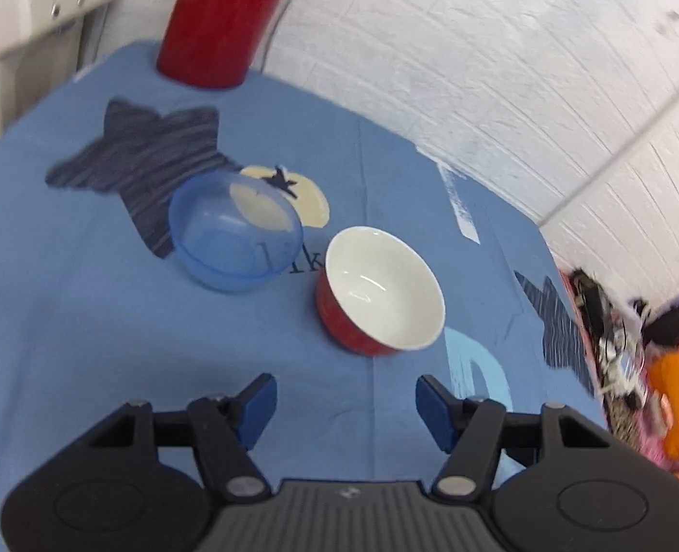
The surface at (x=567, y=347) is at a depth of 19.1 inches.
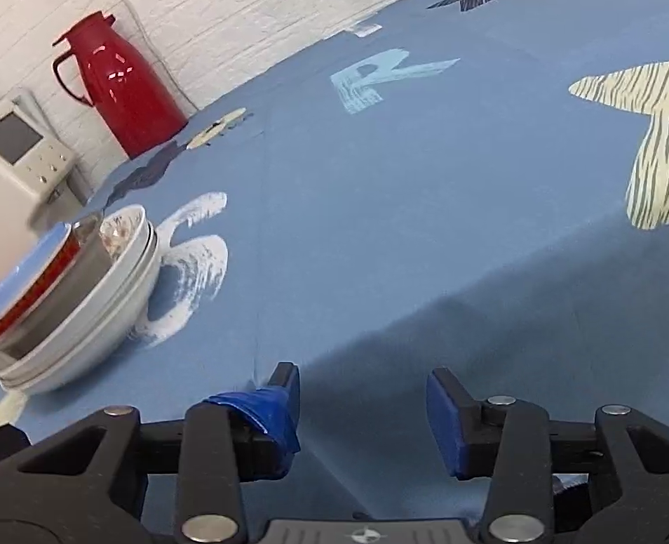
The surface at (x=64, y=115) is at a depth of 38.9 inches.
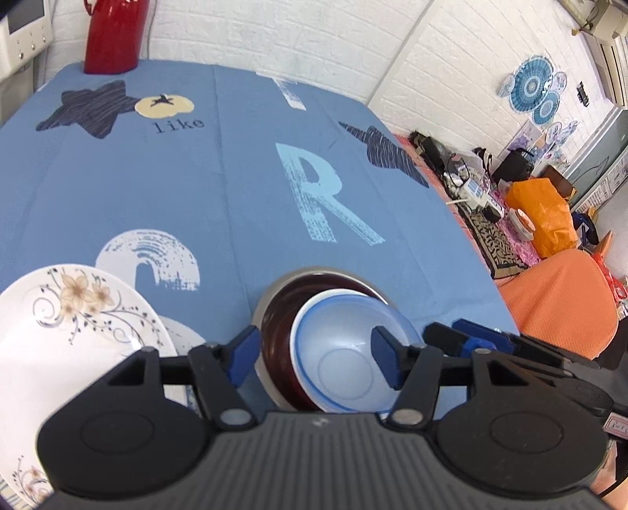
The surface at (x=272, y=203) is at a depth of 13.9 inches.
